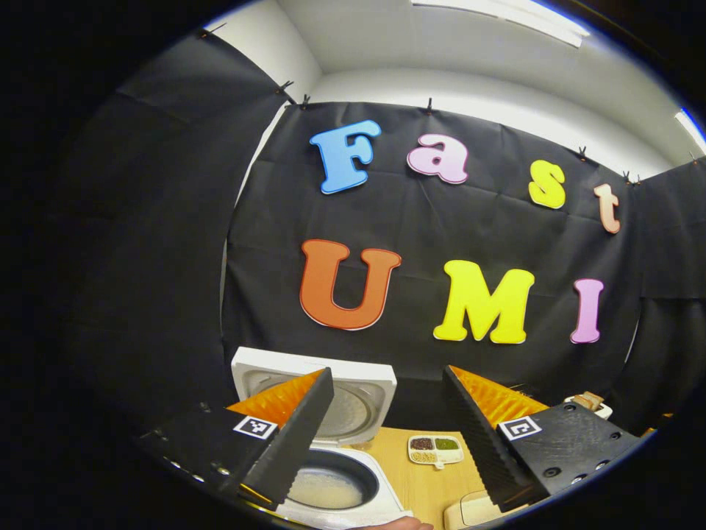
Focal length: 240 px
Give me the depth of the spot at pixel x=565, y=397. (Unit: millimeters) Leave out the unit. 483
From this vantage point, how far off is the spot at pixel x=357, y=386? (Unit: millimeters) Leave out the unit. 276
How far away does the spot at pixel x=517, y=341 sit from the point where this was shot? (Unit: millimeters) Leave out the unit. 606
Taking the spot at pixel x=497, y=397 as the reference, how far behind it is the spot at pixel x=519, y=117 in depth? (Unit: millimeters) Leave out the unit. 582
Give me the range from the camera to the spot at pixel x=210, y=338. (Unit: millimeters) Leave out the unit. 671
